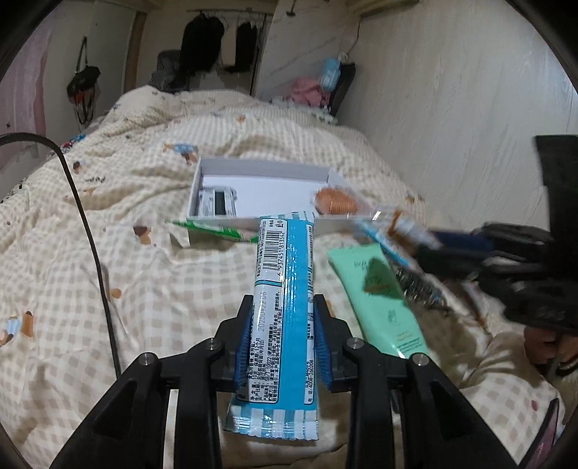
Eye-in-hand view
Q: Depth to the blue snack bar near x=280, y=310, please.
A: 101 millimetres or so.
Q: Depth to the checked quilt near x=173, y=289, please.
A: 150 millimetres or so.
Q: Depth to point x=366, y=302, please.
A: 148 millimetres or so.
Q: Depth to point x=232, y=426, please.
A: 68 millimetres or so.
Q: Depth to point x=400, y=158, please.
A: 852 millimetres or so.
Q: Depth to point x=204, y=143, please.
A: 373 millimetres or so.
